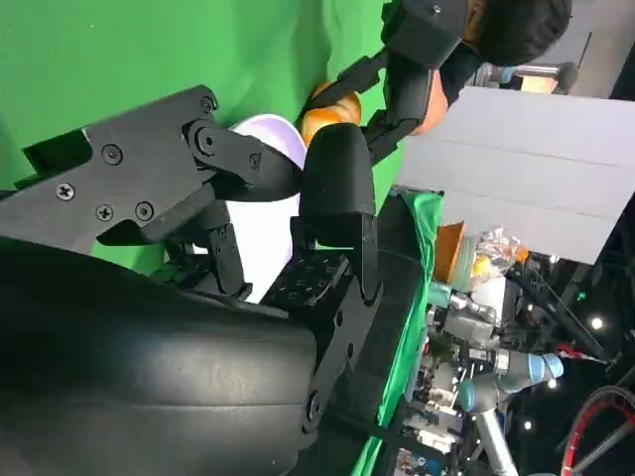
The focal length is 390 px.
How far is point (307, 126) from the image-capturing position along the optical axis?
34.7 centimetres

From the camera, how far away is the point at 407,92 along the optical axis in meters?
0.311

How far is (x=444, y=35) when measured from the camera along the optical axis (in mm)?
270

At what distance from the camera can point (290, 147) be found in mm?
310

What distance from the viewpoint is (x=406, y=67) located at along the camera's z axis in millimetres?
307

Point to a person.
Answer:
(516,29)

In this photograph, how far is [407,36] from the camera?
27.5 cm
